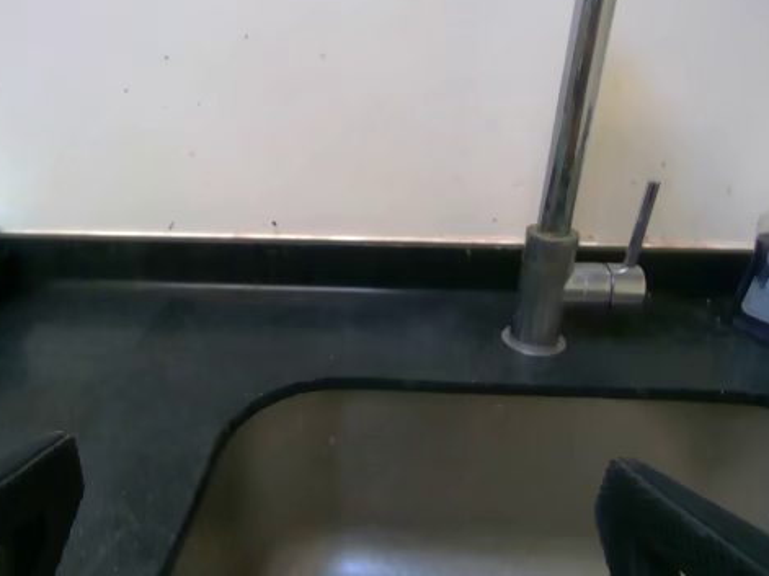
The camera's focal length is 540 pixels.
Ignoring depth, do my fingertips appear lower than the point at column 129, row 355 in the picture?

Yes.

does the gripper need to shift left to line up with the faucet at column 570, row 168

no

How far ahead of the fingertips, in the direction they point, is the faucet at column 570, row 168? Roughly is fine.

Approx. 0.32 metres.

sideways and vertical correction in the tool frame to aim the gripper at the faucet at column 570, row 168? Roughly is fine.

0.16 metres right, 0.03 metres down.

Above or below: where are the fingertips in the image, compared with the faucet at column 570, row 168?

Below.

